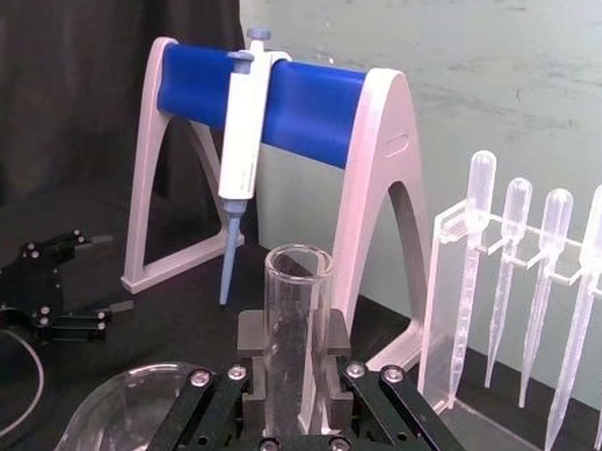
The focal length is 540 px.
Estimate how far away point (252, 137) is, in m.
0.425
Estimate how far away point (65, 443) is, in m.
0.280
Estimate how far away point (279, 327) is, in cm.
14.3
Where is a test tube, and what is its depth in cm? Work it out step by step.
Location: (297, 268)
Endpoints: (267, 340), (326, 342)
Size in pixels = √((326 − 267)² + (342 − 340)²) = 59 px
True size ≈ 1.6 cm
Depth = focal length × true size / size in pixels = 540 × 1.6 / 59 = 14.6 cm
